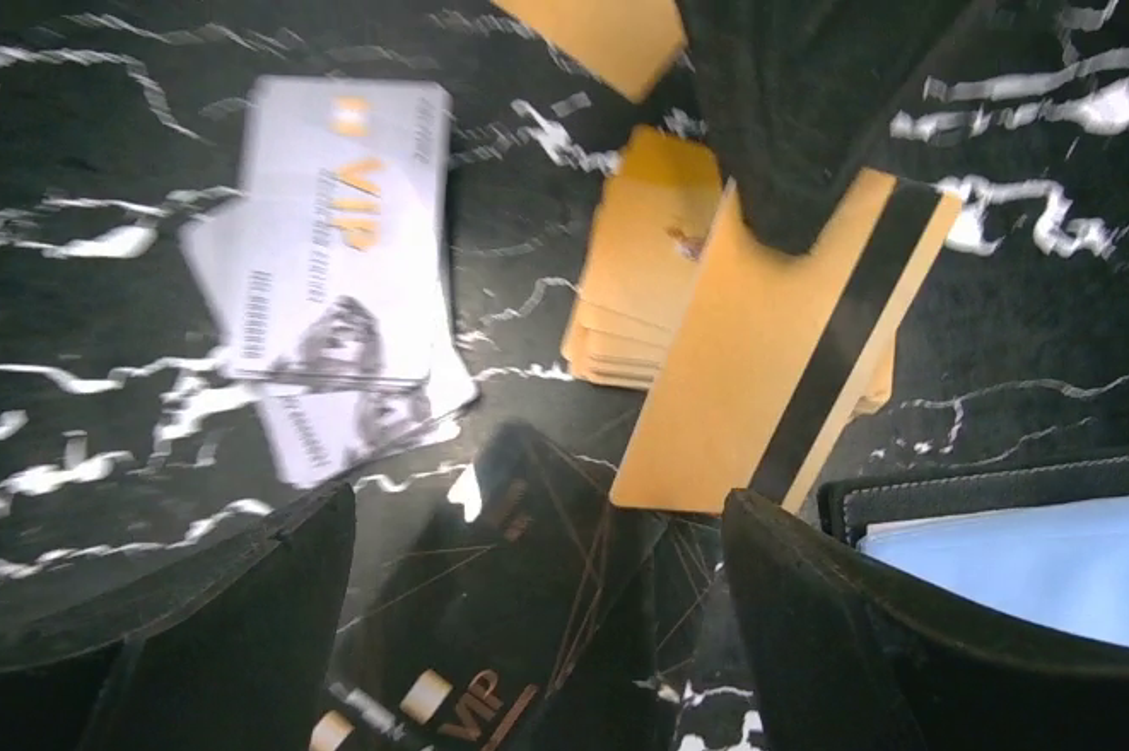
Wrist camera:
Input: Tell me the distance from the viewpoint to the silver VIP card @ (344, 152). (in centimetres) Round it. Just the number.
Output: 21
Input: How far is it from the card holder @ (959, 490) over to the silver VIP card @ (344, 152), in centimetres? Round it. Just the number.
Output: 20
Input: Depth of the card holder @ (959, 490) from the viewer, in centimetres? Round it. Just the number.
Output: 22
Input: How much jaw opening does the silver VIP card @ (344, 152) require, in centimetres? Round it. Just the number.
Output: 6
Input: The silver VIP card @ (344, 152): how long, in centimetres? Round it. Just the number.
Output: 9
